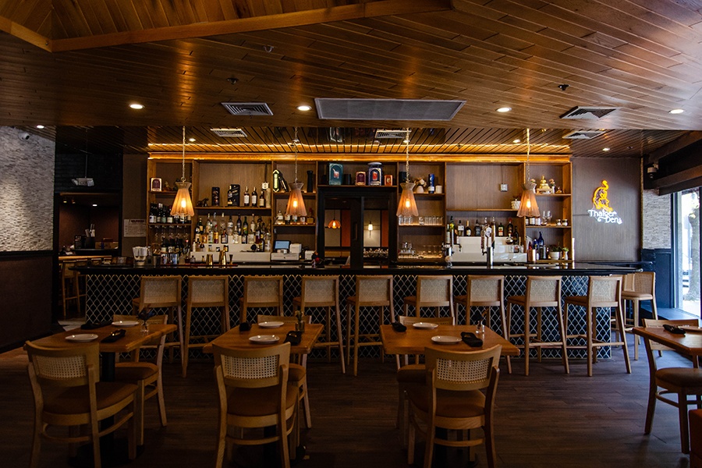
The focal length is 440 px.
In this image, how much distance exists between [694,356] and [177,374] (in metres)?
4.88

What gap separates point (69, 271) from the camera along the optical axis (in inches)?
357

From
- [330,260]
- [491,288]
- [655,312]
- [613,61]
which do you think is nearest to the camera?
[613,61]

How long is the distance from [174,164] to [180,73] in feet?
16.6

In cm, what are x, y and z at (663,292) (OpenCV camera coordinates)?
(587, 109, 828)

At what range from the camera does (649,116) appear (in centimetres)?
520

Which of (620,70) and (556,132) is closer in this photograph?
(620,70)

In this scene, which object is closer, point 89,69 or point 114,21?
point 114,21

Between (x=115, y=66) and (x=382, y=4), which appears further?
(x=115, y=66)

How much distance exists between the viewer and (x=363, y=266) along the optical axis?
596 cm

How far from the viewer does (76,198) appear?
11.6m

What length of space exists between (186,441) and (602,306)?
4769 mm

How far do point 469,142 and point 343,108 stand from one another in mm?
3371

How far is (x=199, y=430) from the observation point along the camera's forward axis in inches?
138

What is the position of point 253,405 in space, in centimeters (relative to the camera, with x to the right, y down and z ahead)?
(-59, 104, 267)

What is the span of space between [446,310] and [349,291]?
4.35 ft

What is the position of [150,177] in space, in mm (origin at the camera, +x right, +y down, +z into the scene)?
(-3811, -1073, 8359)

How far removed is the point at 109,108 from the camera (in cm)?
491

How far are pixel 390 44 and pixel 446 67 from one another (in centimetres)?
68

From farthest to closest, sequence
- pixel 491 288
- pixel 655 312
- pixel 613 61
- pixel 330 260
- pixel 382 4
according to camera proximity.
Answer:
pixel 330 260 → pixel 655 312 → pixel 491 288 → pixel 613 61 → pixel 382 4

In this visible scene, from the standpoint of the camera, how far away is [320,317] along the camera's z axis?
570 centimetres

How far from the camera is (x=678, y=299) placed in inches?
323

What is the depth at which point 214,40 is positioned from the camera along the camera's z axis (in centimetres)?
324
